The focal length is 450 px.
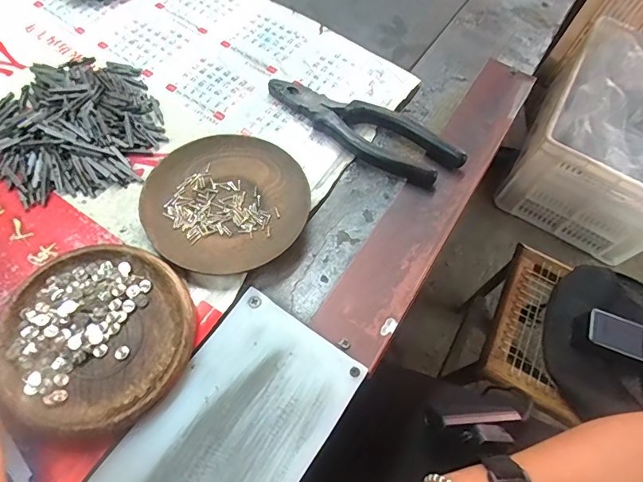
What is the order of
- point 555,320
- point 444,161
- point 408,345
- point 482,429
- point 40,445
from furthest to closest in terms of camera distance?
point 408,345, point 555,320, point 444,161, point 482,429, point 40,445

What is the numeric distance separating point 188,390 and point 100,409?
4.8 cm

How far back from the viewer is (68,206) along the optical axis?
325 millimetres

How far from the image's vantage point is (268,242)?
0.31 meters

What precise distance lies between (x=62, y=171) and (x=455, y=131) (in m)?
0.32

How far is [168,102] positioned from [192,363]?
0.23m

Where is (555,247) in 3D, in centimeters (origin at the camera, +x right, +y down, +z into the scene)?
(60.6, 1.7, 116.1)

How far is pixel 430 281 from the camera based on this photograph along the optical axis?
1.04 metres

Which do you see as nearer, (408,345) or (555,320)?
(555,320)

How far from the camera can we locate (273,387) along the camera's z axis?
0.27m

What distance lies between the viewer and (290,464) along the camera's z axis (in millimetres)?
254

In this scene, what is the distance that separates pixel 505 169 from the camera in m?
1.15

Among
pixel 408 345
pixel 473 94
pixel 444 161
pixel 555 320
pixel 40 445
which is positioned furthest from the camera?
pixel 408 345

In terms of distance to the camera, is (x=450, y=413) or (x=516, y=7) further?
(x=516, y=7)

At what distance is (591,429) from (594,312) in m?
0.37

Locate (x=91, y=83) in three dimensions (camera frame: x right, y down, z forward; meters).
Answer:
(-0.191, -0.131, 0.372)

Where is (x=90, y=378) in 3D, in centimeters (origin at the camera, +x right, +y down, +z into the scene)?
(-13.6, 8.1, 26.5)

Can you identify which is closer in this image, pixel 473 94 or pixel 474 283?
pixel 473 94

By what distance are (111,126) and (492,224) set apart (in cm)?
99.9

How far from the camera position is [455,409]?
356mm

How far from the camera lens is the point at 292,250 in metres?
0.32

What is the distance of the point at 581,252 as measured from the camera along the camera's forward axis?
1138 mm

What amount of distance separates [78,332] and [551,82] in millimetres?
1594
